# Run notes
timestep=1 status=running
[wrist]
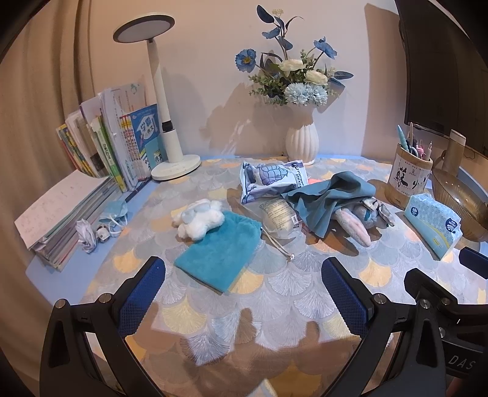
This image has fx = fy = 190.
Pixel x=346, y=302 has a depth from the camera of 7.3 cm.
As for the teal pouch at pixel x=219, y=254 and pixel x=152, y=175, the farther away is pixel x=152, y=175.
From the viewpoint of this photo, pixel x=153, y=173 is 49.8 cm away.
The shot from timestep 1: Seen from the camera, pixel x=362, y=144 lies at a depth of 50.7 cm.
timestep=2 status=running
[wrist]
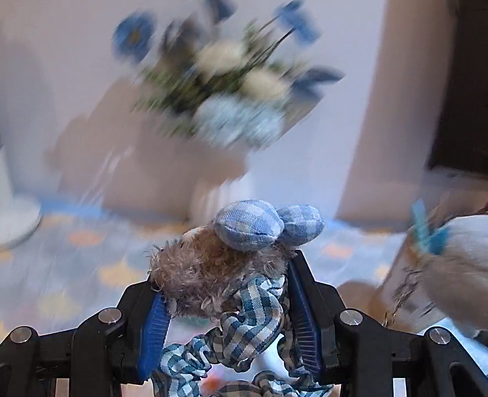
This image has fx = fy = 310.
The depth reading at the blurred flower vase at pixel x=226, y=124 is 34.0 cm.
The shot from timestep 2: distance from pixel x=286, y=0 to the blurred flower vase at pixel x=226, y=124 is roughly 21.9 cm
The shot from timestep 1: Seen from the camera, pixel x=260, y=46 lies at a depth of 38.1 cm.
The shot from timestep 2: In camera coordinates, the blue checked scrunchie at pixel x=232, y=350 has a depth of 9.5 cm.
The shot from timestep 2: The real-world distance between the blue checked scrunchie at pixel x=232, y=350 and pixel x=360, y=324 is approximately 4.4 cm.
